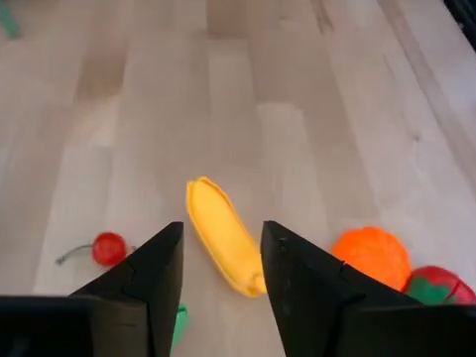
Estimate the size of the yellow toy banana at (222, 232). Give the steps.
Physical span ≈ 9.1 cm
Opposite edges: (192, 181), (259, 293)
Span in the image = √((259 − 192)² + (293 − 181)²) = 131 px
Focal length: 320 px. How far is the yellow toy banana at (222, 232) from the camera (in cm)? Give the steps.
Distance from the camera = focal length × physical span ÷ span in the image = 320 × 9.1 ÷ 131 = 22.2 cm
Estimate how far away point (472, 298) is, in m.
0.20
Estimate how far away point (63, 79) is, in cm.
33.8
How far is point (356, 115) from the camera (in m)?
0.33
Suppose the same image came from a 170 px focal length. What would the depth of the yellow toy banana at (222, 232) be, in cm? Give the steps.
Distance from the camera = focal length × physical span ÷ span in the image = 170 × 9.1 ÷ 131 = 11.8 cm
